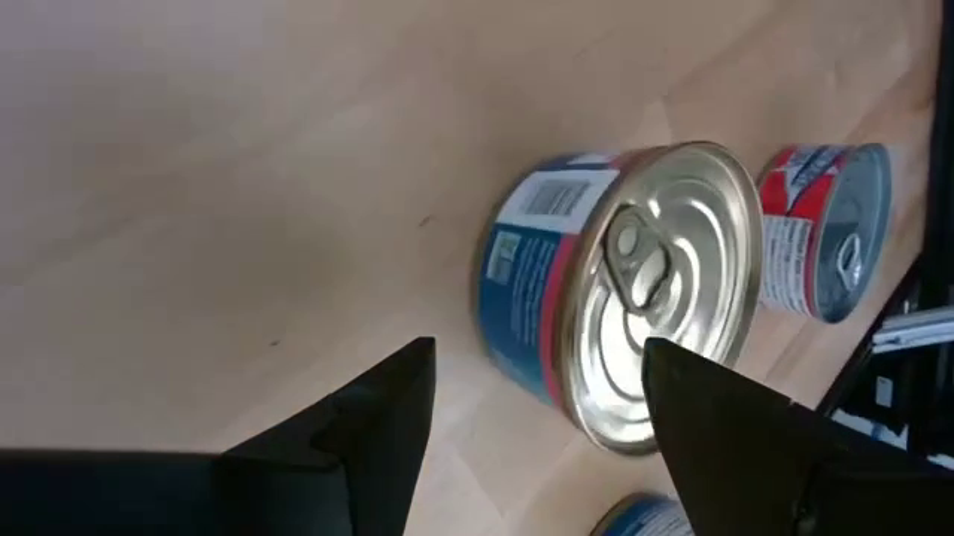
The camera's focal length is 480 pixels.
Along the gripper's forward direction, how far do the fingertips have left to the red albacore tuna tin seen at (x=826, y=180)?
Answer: 11.2 centimetres
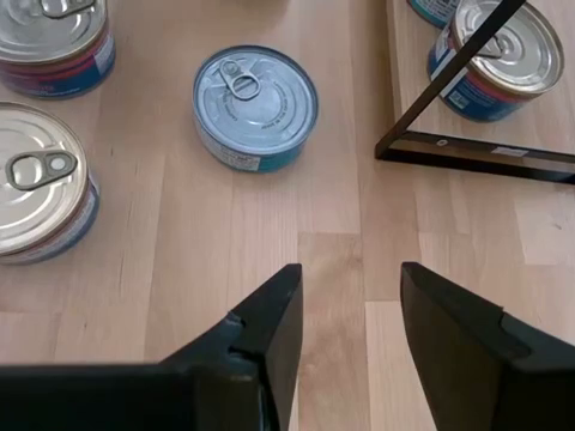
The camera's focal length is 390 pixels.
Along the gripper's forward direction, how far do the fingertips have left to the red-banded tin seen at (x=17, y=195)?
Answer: 9.7 centimetres
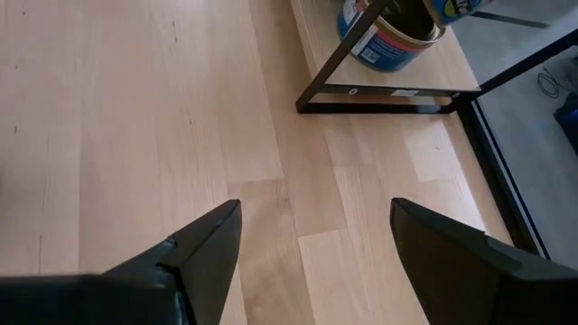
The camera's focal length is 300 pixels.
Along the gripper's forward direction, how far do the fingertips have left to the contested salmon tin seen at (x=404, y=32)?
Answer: 15.3 centimetres
